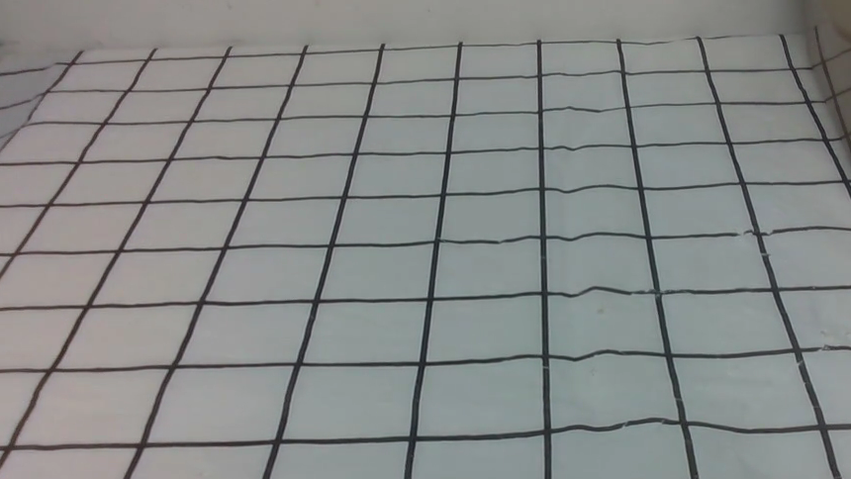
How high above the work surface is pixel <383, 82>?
Roughly 0.0 centimeters.

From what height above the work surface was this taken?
Roughly 23.7 centimeters.

